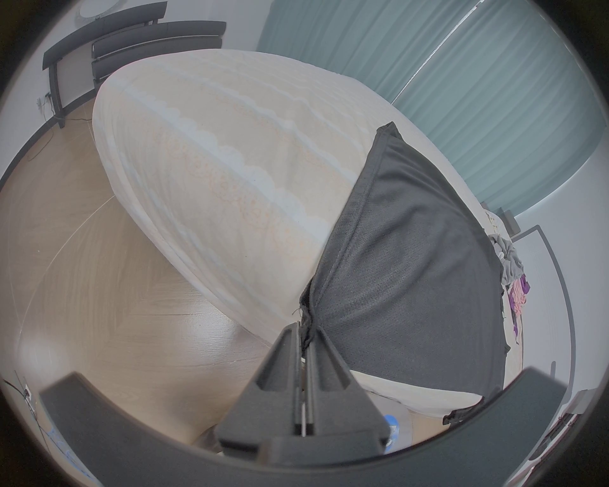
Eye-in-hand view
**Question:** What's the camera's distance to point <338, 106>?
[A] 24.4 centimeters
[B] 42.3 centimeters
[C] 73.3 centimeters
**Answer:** [A]

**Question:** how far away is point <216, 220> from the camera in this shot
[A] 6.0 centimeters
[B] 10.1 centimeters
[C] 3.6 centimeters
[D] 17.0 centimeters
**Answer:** [B]

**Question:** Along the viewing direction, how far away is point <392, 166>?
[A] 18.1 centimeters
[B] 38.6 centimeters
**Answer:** [A]

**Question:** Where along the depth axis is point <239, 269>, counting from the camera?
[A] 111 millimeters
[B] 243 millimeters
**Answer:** [A]

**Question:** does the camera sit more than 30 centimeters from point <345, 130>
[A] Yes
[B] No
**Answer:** [B]

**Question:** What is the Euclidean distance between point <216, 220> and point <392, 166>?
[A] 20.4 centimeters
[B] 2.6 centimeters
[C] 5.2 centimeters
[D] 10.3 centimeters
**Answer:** [A]

